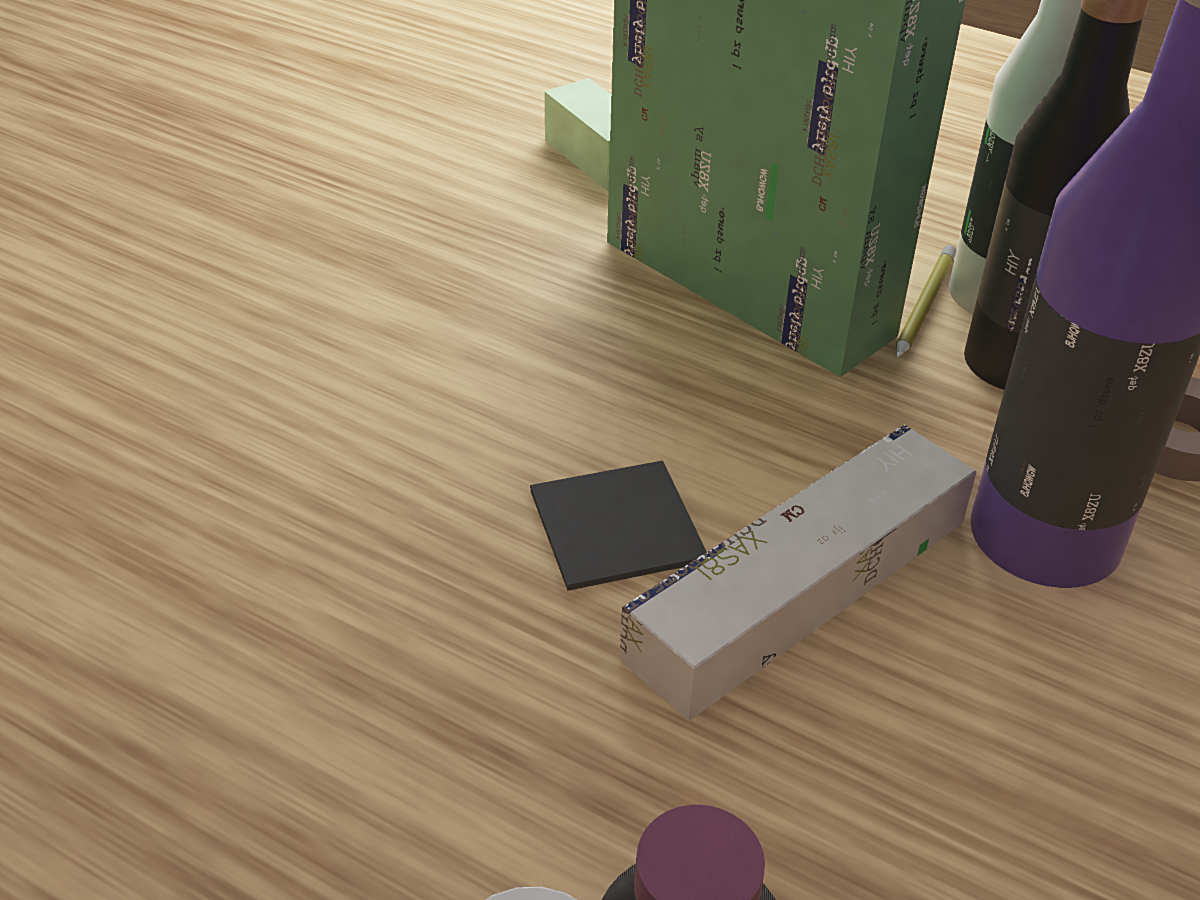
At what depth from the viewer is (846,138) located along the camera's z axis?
731 millimetres

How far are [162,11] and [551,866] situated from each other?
823mm

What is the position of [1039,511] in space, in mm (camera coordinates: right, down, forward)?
(205, 29, 676)

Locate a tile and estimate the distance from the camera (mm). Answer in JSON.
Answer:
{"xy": [616, 524], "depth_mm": 721}

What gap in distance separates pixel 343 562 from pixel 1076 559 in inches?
13.86

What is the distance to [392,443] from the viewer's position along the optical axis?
769 mm

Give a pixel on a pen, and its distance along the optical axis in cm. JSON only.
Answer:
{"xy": [925, 300], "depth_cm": 86.0}

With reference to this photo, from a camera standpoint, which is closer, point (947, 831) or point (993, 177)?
point (947, 831)

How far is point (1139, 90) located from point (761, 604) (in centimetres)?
64.2

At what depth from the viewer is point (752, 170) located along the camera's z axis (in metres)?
0.79

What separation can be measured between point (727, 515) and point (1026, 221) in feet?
0.71

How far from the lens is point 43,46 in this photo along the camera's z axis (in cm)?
109.1

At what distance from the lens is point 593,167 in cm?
96.2

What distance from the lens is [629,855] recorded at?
1.927 ft

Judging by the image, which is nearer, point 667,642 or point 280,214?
point 667,642

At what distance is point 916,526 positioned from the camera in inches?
27.31

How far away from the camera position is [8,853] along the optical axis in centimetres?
58.2

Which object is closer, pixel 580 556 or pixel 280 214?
pixel 580 556

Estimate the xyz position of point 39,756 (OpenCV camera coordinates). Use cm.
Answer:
(-23.9, 13.1, 61.7)
